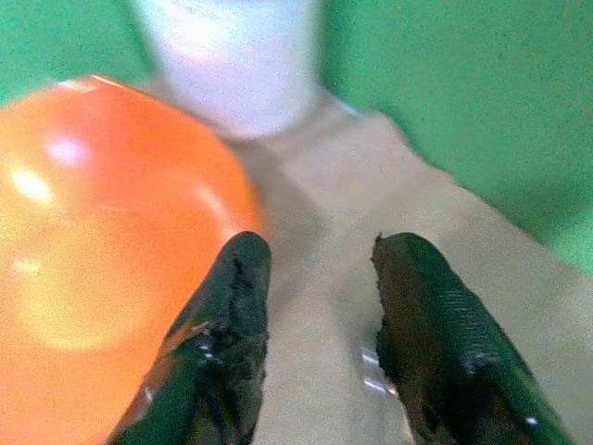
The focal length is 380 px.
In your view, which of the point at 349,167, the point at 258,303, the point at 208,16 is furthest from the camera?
the point at 349,167

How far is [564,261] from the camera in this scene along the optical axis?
241 millimetres

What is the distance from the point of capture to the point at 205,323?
0.063 metres

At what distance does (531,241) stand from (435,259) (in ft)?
0.692

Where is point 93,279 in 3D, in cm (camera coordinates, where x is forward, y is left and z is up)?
(23.0, 12.6, -3.8)

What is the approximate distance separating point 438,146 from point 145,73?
9.58 inches

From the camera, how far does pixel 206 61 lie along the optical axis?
0.770ft

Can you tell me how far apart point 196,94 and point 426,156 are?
0.563ft

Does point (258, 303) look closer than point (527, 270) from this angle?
Yes

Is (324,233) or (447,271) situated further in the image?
(324,233)

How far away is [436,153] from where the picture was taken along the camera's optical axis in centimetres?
27.0

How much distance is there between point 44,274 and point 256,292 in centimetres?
22.1

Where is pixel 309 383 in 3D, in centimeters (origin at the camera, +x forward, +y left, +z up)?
(20.2, -0.7, -8.9)

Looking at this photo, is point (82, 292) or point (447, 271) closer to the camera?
point (447, 271)

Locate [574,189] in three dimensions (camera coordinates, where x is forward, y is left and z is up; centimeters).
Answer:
(21.2, -15.7, 1.6)

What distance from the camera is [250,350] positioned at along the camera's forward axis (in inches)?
2.55

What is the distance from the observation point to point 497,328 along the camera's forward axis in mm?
63

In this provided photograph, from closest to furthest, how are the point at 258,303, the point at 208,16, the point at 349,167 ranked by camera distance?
the point at 258,303, the point at 208,16, the point at 349,167

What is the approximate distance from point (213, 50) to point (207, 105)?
4.7cm

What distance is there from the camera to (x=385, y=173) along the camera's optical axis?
0.270 metres

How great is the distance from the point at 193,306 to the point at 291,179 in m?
0.208

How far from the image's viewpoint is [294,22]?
0.229 metres

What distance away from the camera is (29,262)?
237 mm
